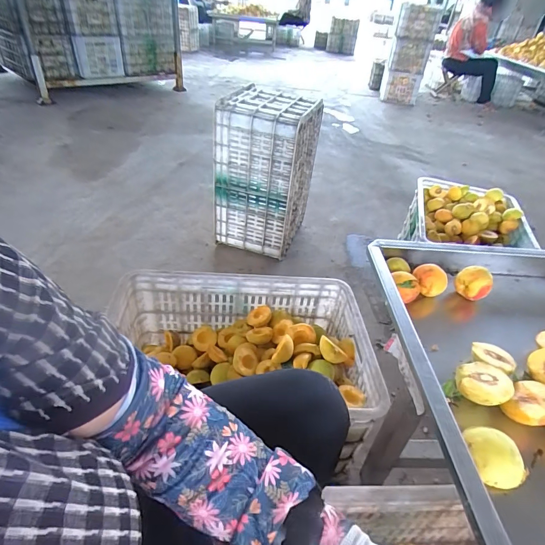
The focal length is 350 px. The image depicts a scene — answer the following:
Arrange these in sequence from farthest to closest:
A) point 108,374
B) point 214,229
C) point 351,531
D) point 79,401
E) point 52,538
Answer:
point 214,229
point 351,531
point 108,374
point 79,401
point 52,538

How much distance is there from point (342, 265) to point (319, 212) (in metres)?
0.387

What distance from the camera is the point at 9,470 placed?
0.560 ft

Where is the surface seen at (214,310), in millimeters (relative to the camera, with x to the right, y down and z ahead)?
(-143, 95, 877)

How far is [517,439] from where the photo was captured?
17.73 inches

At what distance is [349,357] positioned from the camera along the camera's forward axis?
73.6 cm

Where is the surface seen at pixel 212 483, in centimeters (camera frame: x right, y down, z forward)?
(-5.1, 17.8, 29.8)

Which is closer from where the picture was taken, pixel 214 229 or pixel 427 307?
pixel 427 307

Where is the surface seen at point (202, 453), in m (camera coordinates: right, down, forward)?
(-0.061, 0.156, 0.306)

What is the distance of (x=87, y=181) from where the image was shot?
1654 mm

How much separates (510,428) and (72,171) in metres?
1.885

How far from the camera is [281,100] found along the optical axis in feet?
3.691

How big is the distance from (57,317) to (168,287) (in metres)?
0.606

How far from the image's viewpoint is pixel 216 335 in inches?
34.01

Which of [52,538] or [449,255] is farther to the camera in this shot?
[449,255]

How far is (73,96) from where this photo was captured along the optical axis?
2379 mm

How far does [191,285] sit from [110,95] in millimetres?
2197

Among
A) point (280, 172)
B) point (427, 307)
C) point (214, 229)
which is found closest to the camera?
point (427, 307)

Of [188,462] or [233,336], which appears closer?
[188,462]

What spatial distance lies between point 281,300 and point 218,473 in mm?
583

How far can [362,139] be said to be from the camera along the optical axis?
253.0cm

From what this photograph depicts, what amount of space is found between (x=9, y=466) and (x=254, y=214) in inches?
43.05

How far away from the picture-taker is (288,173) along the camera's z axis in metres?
1.086
